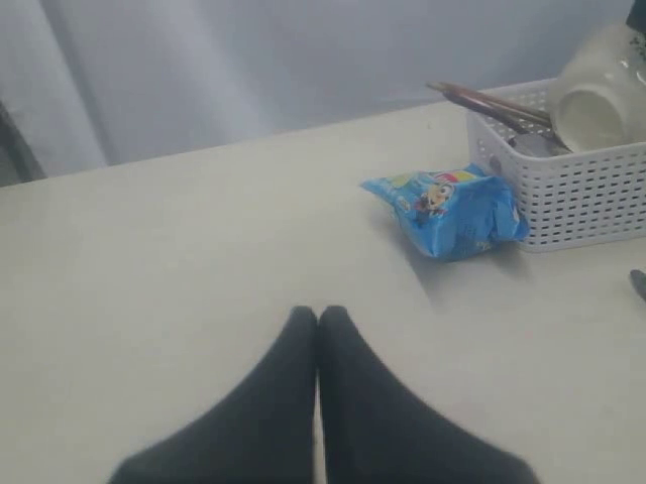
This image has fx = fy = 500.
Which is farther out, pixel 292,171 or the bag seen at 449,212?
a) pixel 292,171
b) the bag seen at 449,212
a

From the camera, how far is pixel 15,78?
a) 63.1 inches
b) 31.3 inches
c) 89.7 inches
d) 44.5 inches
b

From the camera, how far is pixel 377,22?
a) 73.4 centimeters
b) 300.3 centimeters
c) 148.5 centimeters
a

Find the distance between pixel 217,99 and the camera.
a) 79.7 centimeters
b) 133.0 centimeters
a

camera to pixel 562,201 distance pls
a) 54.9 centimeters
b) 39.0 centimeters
b

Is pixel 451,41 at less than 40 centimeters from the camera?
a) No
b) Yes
a

